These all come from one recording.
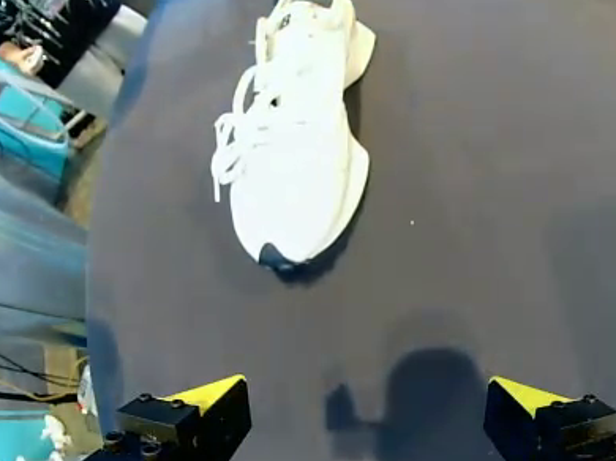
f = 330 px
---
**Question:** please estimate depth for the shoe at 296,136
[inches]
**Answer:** 9.2 inches

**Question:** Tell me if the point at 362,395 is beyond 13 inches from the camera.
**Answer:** no

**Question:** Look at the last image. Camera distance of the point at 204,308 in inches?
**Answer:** 11.3 inches

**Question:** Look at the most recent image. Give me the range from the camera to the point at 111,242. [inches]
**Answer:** 14.4 inches

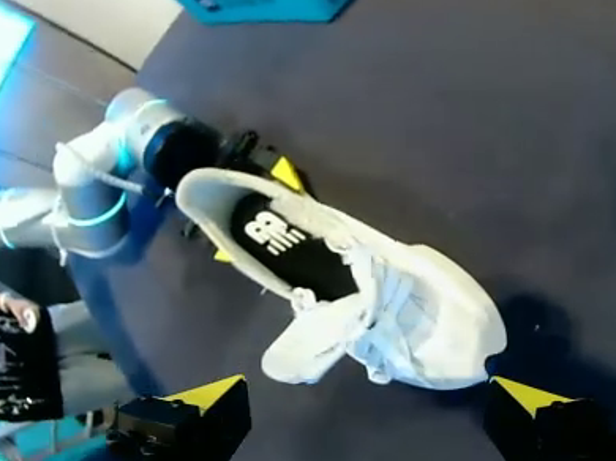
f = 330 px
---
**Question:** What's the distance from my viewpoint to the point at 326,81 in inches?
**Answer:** 14.9 inches

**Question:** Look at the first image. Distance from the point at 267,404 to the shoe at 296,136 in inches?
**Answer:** 8.2 inches

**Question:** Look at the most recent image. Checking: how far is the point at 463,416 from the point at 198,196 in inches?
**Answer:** 11.7 inches

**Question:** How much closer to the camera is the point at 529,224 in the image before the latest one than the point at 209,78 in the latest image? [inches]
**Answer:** 11.9 inches

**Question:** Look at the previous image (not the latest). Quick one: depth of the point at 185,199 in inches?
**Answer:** 13.3 inches

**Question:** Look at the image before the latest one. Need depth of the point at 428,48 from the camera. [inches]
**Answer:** 11.9 inches

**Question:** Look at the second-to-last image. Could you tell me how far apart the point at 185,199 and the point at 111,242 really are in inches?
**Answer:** 5.1 inches

